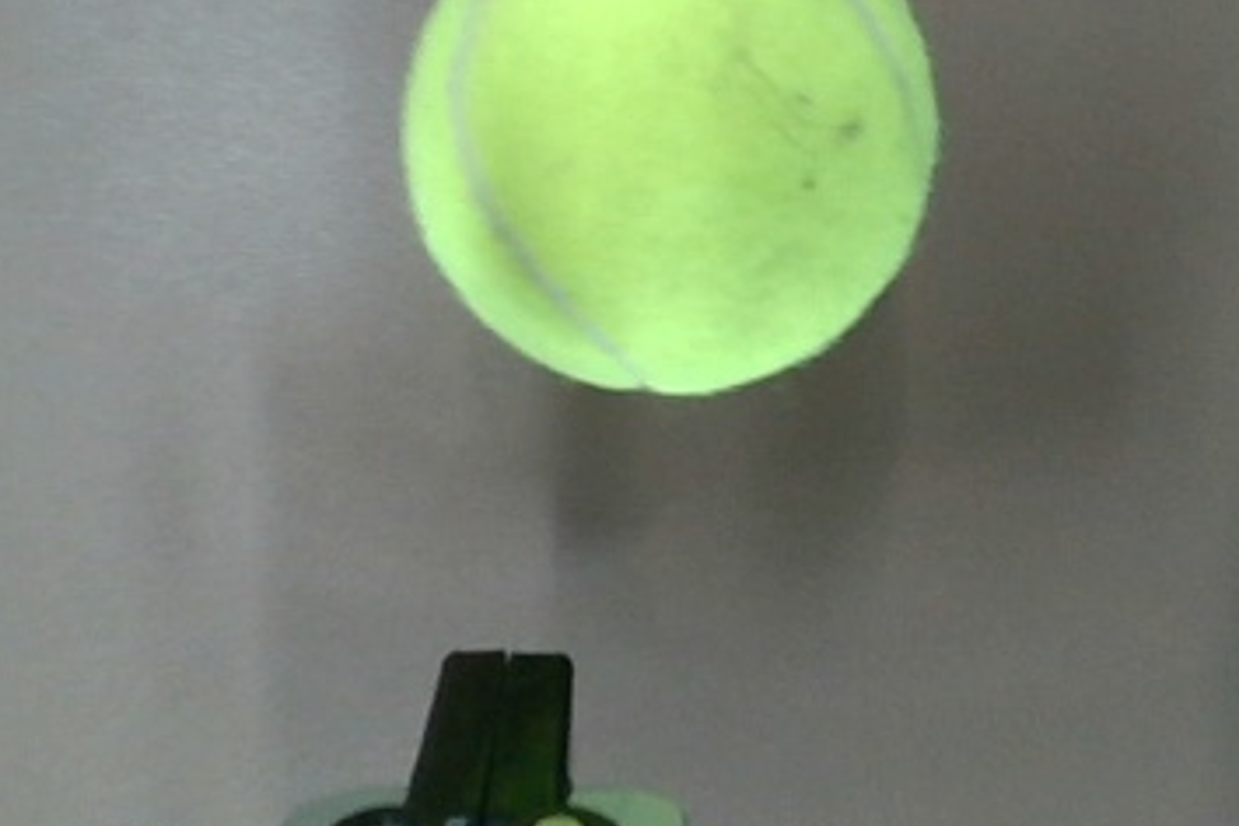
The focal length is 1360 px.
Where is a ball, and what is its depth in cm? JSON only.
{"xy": [666, 141], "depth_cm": 15.3}
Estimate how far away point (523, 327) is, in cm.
16.7
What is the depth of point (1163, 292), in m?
0.209
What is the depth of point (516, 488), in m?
0.209
